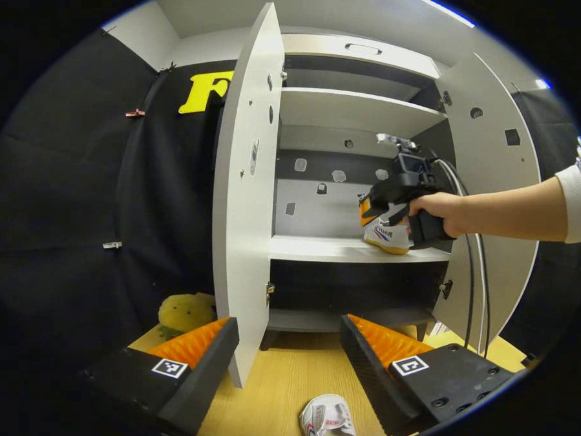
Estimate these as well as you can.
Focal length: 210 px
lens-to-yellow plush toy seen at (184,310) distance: 0.457 m.
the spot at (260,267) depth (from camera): 0.319 m.
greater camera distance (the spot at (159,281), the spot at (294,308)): The spot at (159,281).
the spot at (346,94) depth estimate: 0.423 m.
